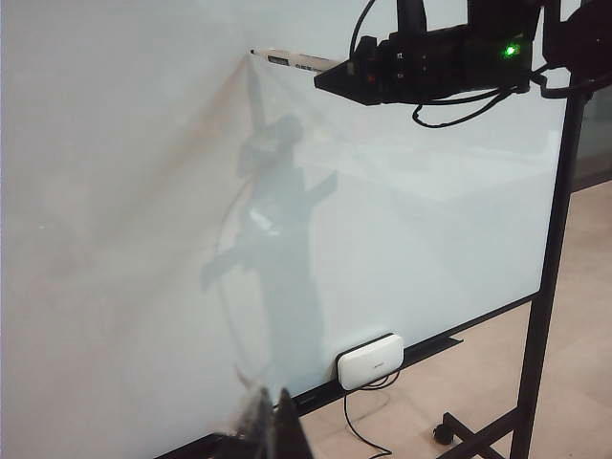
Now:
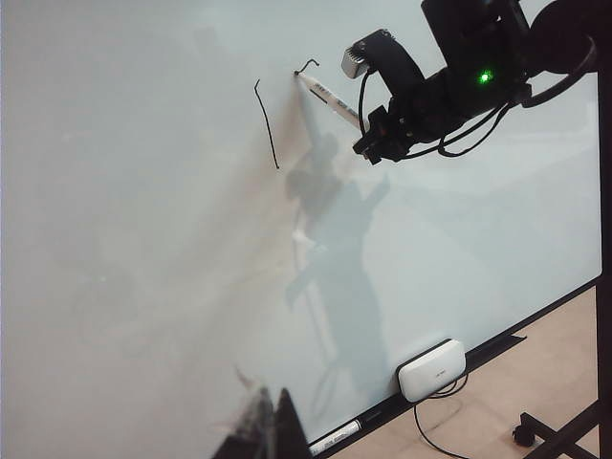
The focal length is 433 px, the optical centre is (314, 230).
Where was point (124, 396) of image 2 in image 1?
[51, 352]
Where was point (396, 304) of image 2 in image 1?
[346, 293]
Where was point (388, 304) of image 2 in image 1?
[338, 292]
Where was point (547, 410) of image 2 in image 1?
[468, 413]
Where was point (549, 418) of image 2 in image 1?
[469, 420]
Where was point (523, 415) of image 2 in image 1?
[446, 415]
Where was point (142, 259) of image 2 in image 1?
[89, 210]
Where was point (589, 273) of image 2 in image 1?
[528, 287]
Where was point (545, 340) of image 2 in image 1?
[475, 347]
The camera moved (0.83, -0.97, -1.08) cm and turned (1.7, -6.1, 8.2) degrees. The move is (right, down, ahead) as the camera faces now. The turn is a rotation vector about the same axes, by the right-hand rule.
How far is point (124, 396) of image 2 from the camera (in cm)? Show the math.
Match in image 1: (51, 352)
Lens distortion: small
Corrected for the turn = (51, 352) rotated by (-1.7, 6.1, -8.2) degrees = (128, 391)
Shift in y = 391 - 396 = -5 px, too small to triangulate
Depth ~ 52.8 cm
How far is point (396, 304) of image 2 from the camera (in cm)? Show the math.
Match in image 1: (346, 293)
Lens distortion: small
Corrected for the turn = (346, 293) rotated by (-1.7, 6.1, -8.2) degrees = (403, 299)
Shift in x = 403 - 396 = 7 px, too small to triangulate
Depth ~ 68.9 cm
